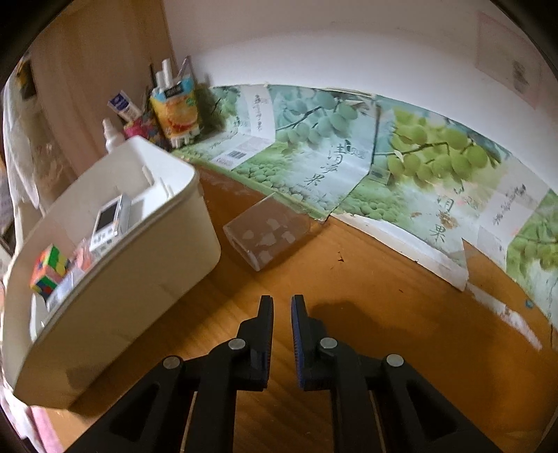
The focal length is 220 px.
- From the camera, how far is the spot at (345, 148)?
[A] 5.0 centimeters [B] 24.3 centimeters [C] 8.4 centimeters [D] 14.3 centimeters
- B
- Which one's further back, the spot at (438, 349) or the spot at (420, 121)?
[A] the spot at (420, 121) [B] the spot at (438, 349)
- A
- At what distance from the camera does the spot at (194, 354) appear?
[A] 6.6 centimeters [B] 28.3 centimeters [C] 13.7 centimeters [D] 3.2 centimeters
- C
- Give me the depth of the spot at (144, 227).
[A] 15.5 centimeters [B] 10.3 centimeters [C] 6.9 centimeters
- B
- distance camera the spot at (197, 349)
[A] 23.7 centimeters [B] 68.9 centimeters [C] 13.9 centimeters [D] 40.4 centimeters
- C
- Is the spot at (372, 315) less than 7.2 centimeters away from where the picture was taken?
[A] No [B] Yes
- A
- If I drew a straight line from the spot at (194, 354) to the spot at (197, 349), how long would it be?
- 0.5 centimeters
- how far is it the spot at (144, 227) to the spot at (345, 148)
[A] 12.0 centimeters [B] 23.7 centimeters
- B
